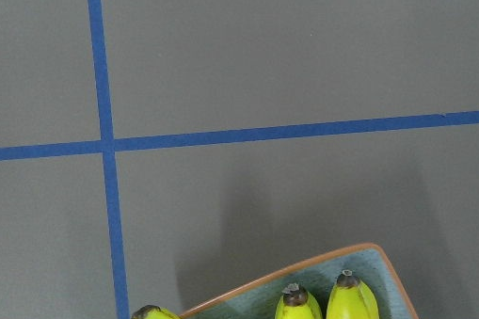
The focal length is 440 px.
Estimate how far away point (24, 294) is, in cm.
35.4
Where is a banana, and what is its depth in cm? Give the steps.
Location: (352, 311)
Opposite edges: (327, 306), (376, 306)
Size in pixels = 376 - 327 = 49 px
True size ~ 3.3 cm
Depth = focal length * true size / size in pixels = 440 * 3.3 / 49 = 29.6 cm
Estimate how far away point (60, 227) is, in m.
0.352
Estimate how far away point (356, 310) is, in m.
0.278
